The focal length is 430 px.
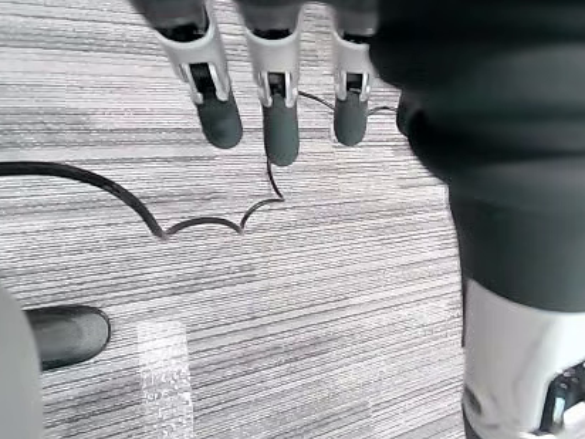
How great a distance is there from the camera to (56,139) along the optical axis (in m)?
0.591

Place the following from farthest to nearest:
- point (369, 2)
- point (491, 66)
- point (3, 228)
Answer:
point (3, 228), point (369, 2), point (491, 66)

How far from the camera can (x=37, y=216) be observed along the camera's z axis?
0.572 meters

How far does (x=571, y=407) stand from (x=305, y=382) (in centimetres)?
59.1

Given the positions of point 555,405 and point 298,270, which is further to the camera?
point 298,270

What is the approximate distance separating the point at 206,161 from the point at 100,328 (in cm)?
25.7

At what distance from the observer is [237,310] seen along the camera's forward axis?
0.618 m

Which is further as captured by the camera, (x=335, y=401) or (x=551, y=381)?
(x=335, y=401)

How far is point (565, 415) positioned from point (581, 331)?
0.023m

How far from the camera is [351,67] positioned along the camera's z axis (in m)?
0.147

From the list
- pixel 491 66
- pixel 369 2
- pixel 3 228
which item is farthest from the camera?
pixel 3 228

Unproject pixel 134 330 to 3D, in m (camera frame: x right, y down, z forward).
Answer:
(-0.201, 0.143, 0.580)

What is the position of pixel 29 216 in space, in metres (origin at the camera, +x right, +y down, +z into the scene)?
(-0.316, -0.003, 0.570)

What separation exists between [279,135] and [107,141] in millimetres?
479

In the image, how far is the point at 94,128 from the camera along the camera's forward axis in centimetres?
60.4

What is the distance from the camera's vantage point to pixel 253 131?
666mm

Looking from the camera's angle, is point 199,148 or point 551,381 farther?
point 199,148

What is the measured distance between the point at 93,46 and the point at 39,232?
0.255m

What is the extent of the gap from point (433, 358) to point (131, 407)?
18.14 inches

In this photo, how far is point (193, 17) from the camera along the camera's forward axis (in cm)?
12.1

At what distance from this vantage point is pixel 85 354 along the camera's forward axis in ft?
1.794

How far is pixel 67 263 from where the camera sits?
1.876ft

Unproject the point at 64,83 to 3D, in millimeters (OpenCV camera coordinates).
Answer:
(-289, -175, 604)
